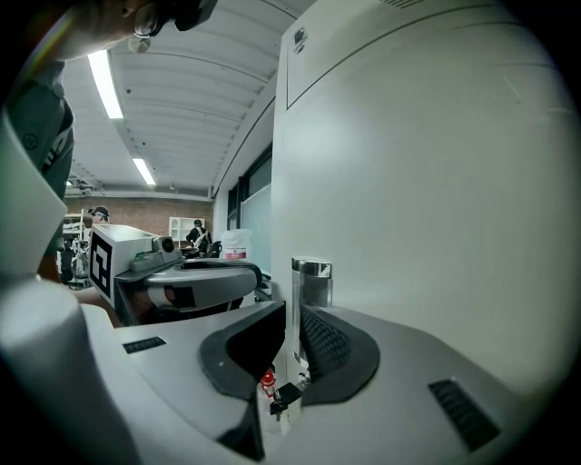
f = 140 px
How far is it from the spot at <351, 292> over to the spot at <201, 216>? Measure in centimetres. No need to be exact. I'd say 466 cm.
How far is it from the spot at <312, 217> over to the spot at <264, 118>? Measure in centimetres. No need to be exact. I'd say 178 cm.
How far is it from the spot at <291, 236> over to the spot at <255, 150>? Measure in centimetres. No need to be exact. I'd say 226 cm.
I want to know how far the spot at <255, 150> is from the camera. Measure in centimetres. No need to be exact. About 189 cm.
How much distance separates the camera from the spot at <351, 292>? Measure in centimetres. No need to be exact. The camera is 9 cm from the spot at <351, 292>.
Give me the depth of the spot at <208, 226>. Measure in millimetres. Depth: 3871 mm.
